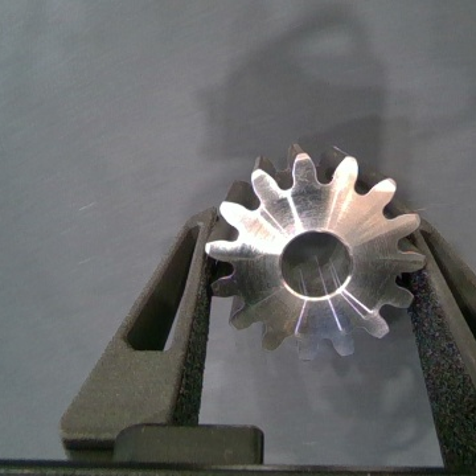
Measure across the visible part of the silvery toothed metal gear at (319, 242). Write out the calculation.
Physical size ≈ 4.4 cm
Endpoints: (287, 336), (349, 156)
Size in pixels = √((349 - 287)² + (336 - 156)²) = 190 px
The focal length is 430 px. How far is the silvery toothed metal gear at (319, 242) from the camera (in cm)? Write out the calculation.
Depth = focal length · physical size / size in pixels = 430 · 4.4 / 190 = 10.0 cm
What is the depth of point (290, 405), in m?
0.180
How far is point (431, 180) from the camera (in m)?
0.149
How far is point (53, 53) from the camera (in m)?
0.140
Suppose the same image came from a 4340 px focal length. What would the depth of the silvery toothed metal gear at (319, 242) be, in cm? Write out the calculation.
Depth = focal length · physical size / size in pixels = 4340 · 4.4 / 190 = 100.5 cm
